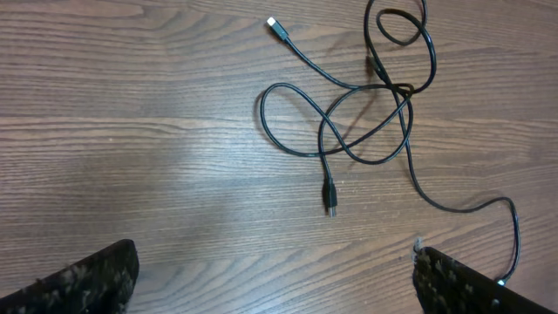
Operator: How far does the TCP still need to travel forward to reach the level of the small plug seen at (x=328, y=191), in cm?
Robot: Approximately 23.3 cm.
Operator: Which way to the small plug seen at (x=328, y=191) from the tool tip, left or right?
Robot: Right.
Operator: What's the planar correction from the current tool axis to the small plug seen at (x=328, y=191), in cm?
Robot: 6.1 cm to the right; 12.5 cm down.
